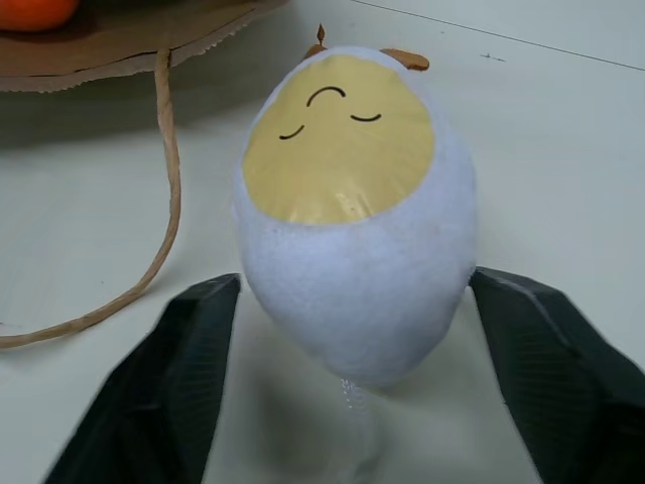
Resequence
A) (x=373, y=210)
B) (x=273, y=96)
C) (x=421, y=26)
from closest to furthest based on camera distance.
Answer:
(x=373, y=210)
(x=273, y=96)
(x=421, y=26)

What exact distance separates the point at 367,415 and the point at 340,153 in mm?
65

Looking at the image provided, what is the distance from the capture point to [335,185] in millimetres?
82

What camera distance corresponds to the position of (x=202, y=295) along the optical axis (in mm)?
82

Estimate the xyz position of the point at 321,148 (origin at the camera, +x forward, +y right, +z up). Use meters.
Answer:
(0.090, 0.001, 0.021)

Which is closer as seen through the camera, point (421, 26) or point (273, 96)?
point (273, 96)

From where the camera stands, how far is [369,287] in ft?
0.250

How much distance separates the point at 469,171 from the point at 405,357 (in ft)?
0.154

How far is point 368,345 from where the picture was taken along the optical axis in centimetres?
8.0

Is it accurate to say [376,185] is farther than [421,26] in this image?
No

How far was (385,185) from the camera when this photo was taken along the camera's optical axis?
83mm

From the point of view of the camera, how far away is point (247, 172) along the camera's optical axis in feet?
0.328

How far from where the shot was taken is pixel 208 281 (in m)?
0.094

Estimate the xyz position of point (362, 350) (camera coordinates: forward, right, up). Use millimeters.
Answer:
(80, 9, -22)

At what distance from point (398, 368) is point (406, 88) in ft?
0.227

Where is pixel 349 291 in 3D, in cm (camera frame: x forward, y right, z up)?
(7.7, 0.6, -1.0)

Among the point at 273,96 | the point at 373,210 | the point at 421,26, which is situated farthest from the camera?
the point at 421,26

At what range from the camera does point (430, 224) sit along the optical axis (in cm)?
8.2

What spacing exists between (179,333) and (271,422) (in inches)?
1.58

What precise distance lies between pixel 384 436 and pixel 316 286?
47mm

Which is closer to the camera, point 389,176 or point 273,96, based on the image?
point 389,176

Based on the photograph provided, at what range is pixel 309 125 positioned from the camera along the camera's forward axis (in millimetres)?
96

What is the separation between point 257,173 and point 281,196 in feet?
0.044
